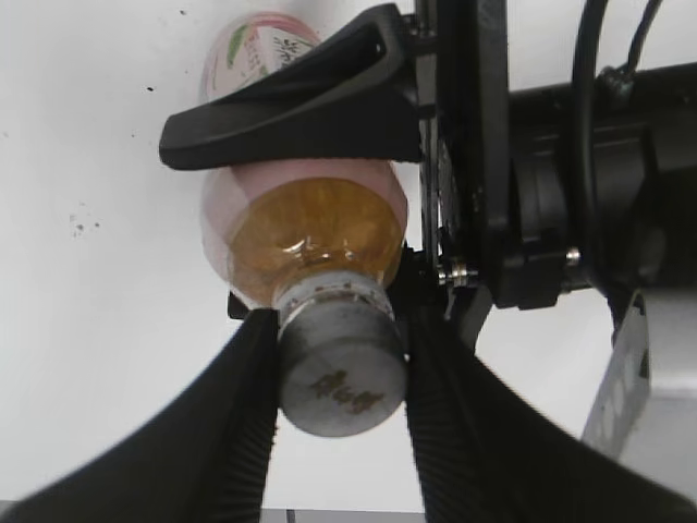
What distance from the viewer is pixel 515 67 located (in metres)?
0.32

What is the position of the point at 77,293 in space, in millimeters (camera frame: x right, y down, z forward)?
(-176, 34, 346)

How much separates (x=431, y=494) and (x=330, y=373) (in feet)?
0.09

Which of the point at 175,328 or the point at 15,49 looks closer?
the point at 15,49

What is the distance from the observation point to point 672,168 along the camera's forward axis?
133mm

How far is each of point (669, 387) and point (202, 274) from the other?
1.000 ft

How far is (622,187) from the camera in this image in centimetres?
13.5

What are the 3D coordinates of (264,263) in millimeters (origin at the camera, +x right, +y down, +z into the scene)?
(-22, 6, 135)

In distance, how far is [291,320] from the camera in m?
0.11

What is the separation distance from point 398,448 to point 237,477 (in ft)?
1.54

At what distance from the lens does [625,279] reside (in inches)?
5.60

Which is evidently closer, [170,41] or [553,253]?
[553,253]

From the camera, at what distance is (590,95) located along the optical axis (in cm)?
13.1

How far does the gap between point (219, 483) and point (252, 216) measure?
0.08 m

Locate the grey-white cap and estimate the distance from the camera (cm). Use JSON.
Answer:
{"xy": [340, 376], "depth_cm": 10.5}

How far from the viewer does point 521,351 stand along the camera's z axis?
46.9 cm

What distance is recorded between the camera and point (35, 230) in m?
0.32

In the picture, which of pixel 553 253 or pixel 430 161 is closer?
pixel 553 253
